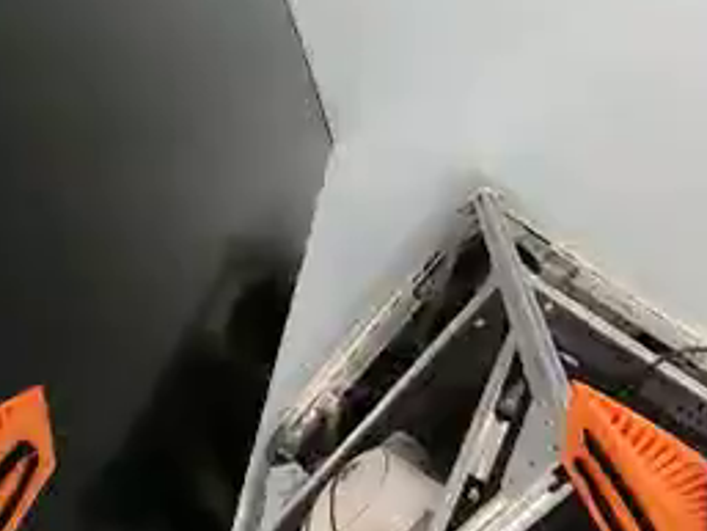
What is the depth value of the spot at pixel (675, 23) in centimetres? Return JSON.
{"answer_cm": 81.0}
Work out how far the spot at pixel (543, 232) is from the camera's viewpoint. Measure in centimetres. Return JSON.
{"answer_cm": 92.4}
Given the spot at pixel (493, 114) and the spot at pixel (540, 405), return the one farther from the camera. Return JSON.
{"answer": "spot at pixel (493, 114)"}
